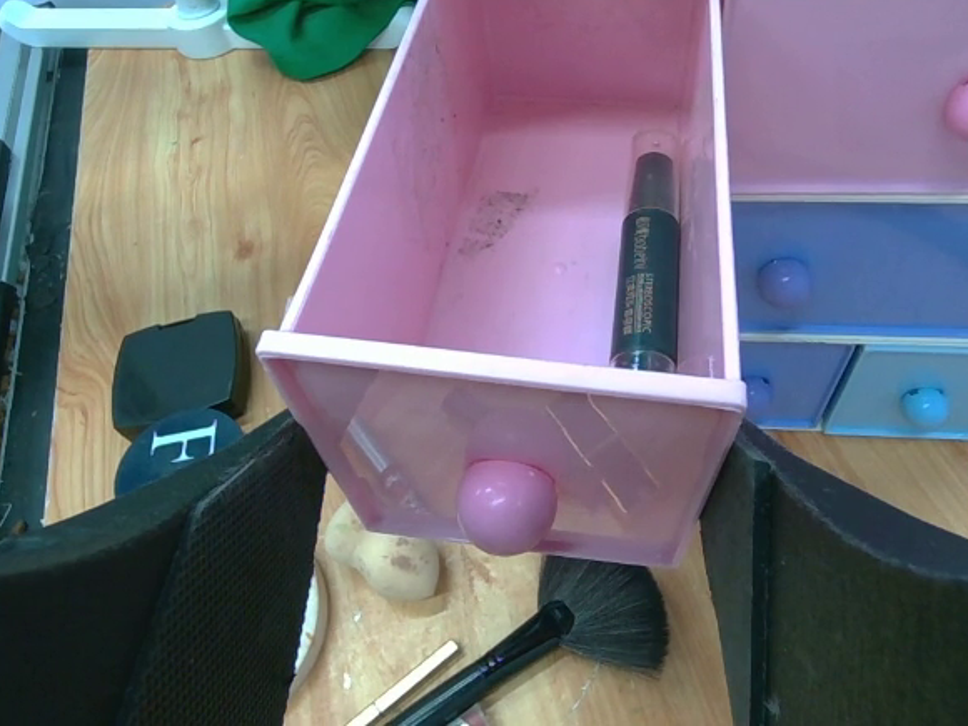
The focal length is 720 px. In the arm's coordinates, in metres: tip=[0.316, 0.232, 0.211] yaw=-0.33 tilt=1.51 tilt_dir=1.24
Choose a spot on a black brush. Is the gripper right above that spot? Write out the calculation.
Black brush: at (598, 618)
Where the gripper would land: (550, 638)
Gap right in the picture ≈ 0.020 m
Gap up in the picture ≈ 0.007 m
Picture right, in the arm's axes = (cos(yaw), sin(yaw)) = (cos(-0.33), sin(-0.33)) = (0.946, -0.324)
Picture up, in the arm's axes = (-sin(yaw), cos(yaw)) = (0.324, 0.946)
Move = gap right × picture right + gap up × picture up = 0.020 × (0.946, -0.324) + 0.007 × (0.324, 0.946) = (0.021, 0.000) m
Goal = tip + move = (0.316, 0.232) + (0.021, 0.000) = (0.337, 0.232) m
Length of the move = √(0.021² + 0.000²) = 0.021 m
Lined up (within 0.02 m)? 0.021 ≥ 0.02, so no
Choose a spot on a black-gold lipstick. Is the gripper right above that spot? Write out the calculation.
Black-gold lipstick: at (648, 279)
Where the gripper would land: (550, 638)
Gap right in the picture ≈ 0.030 m
Gap up in the picture ≈ 0.041 m
Picture right, in the arm's axes = (cos(yaw), sin(yaw)) = (cos(-0.33), sin(-0.33)) = (0.946, -0.324)
Picture up, in the arm's axes = (-sin(yaw), cos(yaw)) = (0.324, 0.946)
Move = gap right × picture right + gap up × picture up = 0.030 × (0.946, -0.324) + 0.041 × (0.324, 0.946) = (0.042, 0.029) m
Goal = tip + move = (0.316, 0.232) + (0.042, 0.029) = (0.358, 0.261) m
Length of the move = √(0.042² + 0.029²) = 0.051 m
Lined up (within 0.02 m)? 0.051 ≥ 0.02, so no
